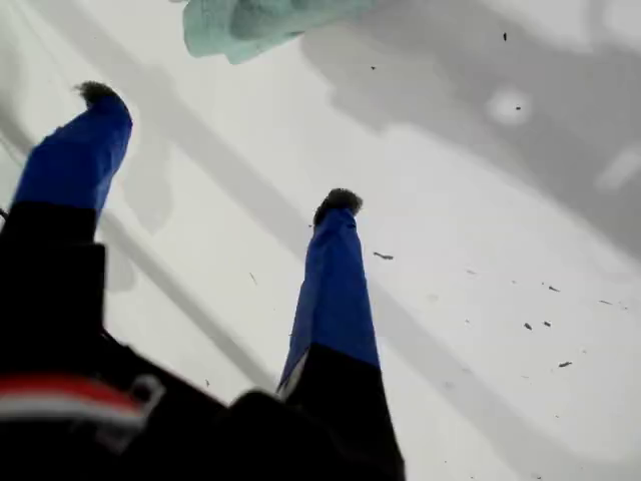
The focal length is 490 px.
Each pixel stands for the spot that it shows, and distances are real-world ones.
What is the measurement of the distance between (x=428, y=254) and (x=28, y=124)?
30.3cm

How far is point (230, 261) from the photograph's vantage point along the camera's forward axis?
33.6 cm

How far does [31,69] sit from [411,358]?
1.004 ft

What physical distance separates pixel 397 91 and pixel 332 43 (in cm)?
3.5

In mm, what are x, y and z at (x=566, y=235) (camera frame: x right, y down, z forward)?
(105, -2, 210)

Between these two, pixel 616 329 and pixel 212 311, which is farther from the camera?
pixel 212 311

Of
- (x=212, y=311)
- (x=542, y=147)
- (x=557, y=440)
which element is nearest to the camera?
(x=542, y=147)

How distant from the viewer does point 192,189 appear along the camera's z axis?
0.32 m

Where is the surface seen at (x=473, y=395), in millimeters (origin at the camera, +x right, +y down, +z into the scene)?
(90, 90, 286)

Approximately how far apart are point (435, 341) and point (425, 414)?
0.217ft

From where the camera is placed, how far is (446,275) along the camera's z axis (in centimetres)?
25.2

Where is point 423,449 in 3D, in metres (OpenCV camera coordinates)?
(0.072, 0.143, 0.338)

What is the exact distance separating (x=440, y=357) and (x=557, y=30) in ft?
0.59

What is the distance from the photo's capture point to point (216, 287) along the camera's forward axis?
0.36 metres

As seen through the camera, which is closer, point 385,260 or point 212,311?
point 385,260

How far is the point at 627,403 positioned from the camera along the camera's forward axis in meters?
0.23

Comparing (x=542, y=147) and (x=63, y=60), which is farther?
(x=63, y=60)

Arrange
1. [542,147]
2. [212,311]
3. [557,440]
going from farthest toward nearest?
[212,311] > [557,440] > [542,147]

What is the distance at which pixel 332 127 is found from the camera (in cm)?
23.7

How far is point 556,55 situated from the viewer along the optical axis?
176 mm

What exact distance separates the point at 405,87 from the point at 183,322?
286 mm

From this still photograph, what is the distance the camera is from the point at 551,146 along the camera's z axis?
194mm

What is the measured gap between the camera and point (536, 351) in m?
0.25
